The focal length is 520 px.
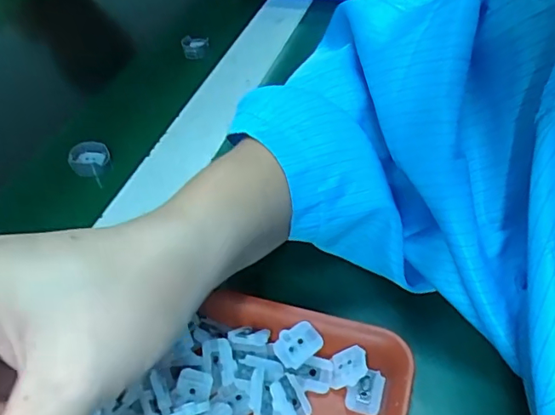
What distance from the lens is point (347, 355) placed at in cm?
24.2

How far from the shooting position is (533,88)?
22.2cm

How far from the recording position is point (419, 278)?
0.269 metres

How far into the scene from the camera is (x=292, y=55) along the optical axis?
19.60 inches

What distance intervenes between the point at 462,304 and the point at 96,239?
18.0cm

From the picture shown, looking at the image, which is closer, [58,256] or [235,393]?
[58,256]

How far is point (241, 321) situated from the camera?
0.260 metres

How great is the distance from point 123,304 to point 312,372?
116 millimetres

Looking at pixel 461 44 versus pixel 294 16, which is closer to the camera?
pixel 461 44

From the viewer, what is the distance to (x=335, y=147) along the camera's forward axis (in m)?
0.243

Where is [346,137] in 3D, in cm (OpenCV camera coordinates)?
(3.4, -3.4, 24.9)

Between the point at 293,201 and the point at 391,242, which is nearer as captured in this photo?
the point at 293,201

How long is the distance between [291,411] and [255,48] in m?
0.364

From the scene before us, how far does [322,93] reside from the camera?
10.34 inches

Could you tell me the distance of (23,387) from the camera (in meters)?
0.145

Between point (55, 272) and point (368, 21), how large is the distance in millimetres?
199

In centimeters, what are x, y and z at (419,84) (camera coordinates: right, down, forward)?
(6.2, -5.4, 22.5)

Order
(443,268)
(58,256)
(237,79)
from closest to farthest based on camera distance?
(58,256), (443,268), (237,79)

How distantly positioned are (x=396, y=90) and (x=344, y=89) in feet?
0.133

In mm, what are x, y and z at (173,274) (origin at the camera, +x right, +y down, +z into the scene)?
(-35, 22, 172)

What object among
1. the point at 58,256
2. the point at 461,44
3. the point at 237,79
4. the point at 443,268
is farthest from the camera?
the point at 237,79

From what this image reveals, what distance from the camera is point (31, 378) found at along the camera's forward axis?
146 millimetres
